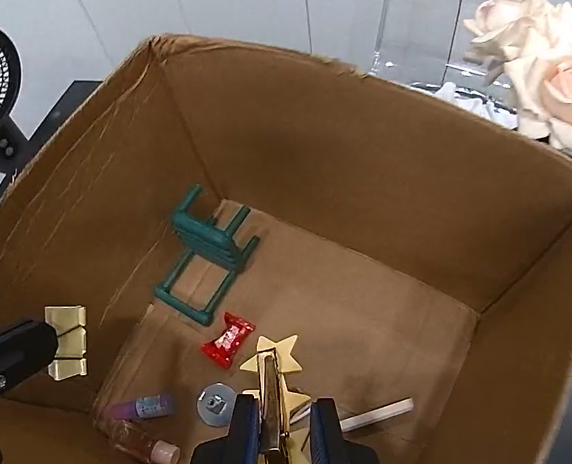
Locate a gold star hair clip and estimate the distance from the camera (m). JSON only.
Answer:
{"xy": [275, 361], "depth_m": 0.132}

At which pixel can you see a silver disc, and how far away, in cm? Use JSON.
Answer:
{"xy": [215, 406], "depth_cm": 33.3}

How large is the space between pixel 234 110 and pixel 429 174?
5.35 inches

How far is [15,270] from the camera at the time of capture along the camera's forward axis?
0.22 meters

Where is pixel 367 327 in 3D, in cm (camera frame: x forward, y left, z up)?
(35.2, -7.0, -8.0)

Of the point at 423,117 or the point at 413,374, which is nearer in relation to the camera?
the point at 423,117

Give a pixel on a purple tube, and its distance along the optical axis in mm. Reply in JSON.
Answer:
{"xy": [146, 407], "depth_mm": 328}

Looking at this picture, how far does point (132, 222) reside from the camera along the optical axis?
309 mm

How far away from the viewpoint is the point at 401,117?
0.22 metres

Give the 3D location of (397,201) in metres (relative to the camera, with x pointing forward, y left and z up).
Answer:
(0.284, -0.075, 0.022)

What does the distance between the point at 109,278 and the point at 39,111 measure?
1.11 metres

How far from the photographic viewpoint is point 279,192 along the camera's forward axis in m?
0.36

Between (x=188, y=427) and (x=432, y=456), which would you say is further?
(x=188, y=427)

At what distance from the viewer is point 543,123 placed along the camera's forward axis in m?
0.24

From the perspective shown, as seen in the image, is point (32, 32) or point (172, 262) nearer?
point (172, 262)

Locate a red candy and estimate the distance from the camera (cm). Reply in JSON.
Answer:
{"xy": [227, 338], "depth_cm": 35.5}

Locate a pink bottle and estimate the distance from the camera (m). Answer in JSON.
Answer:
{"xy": [143, 446], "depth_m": 0.316}

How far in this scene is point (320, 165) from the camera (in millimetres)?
295

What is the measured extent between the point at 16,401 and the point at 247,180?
0.26 m

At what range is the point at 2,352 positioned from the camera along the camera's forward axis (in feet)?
0.43

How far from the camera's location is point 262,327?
364 millimetres

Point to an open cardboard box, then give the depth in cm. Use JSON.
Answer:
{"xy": [380, 158], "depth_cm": 25.5}

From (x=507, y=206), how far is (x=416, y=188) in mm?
60
